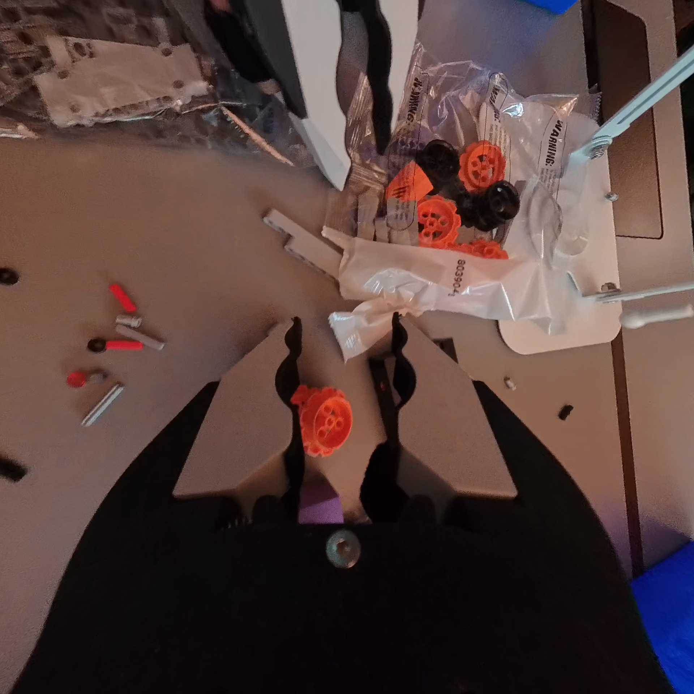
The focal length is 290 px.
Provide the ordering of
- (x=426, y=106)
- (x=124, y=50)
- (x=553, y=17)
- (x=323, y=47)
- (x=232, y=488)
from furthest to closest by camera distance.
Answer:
(x=553, y=17) > (x=426, y=106) > (x=124, y=50) > (x=323, y=47) > (x=232, y=488)

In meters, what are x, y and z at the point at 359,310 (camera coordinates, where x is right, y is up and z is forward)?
(0.008, 0.024, 0.192)

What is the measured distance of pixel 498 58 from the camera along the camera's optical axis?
0.258 meters

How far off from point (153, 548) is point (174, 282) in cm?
15.0

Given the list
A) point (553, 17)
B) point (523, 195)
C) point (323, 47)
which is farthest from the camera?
point (553, 17)

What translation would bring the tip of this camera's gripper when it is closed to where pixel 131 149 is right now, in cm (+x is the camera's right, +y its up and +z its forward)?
(-12.0, 9.5, 0.9)

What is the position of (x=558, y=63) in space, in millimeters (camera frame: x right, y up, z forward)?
(207, 277, 285)

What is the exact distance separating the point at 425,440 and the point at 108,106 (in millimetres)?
207

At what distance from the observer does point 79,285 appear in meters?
0.152

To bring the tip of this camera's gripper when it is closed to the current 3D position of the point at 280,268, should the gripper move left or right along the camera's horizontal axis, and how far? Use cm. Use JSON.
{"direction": "left", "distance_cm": 4.4}

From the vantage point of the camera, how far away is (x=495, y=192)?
0.219m

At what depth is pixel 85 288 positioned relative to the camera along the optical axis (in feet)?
0.501

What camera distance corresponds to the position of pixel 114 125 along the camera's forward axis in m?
0.154

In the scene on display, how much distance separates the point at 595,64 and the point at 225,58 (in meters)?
0.392

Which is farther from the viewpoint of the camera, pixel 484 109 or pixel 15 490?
pixel 484 109

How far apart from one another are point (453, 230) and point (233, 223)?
14.9cm

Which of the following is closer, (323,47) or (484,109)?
(323,47)

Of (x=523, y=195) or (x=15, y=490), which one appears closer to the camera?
(x=15, y=490)

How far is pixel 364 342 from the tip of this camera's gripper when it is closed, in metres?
0.047

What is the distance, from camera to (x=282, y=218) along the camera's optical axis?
18.3 cm

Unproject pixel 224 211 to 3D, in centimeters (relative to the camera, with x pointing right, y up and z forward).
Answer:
(-7.5, 8.3, 17.7)

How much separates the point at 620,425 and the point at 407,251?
30.3cm

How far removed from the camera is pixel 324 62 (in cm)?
12.6

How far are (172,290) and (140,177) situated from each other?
0.064m

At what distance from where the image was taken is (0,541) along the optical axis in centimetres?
13.8

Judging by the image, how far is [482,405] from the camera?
0.275 feet

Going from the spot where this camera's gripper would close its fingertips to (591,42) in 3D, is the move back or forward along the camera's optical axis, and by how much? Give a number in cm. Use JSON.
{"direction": "forward", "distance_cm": 15.7}
